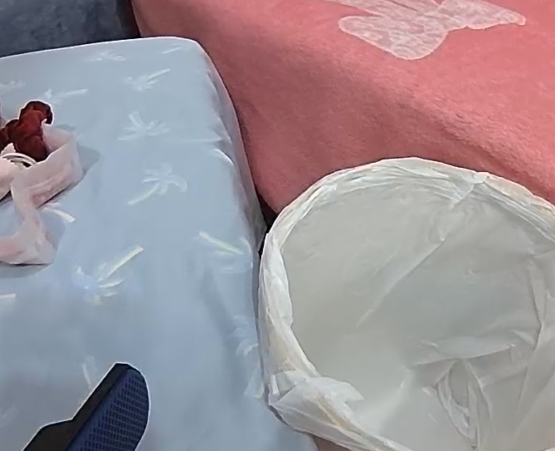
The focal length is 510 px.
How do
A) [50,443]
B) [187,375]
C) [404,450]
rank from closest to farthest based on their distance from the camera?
[50,443]
[404,450]
[187,375]

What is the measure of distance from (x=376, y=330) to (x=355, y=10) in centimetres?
35.2

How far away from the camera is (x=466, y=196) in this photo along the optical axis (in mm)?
382

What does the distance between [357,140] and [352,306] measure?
160 millimetres

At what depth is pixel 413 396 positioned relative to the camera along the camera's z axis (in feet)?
1.50

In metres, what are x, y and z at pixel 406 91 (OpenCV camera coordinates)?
(0.113, -0.121, 0.441)

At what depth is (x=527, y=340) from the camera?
38.9 cm

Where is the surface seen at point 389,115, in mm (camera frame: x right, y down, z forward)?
(101, -100, 454)

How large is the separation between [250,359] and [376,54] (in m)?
0.33

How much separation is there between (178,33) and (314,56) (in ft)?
0.91

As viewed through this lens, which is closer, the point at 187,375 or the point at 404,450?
the point at 404,450

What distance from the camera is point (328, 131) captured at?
52.0cm

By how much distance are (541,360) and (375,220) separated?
0.585ft

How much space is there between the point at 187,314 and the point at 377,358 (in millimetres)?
236

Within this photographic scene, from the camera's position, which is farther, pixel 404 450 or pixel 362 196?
pixel 362 196

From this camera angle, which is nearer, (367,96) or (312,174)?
(367,96)

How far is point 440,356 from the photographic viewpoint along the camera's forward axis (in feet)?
1.56

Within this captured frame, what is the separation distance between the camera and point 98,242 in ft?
1.11

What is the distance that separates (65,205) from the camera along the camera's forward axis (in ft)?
1.20

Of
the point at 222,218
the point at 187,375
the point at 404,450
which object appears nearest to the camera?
the point at 404,450

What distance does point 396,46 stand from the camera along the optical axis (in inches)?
19.13

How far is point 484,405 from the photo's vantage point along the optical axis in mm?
440

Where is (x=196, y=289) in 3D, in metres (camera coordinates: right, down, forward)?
(-0.050, 0.039, 0.311)
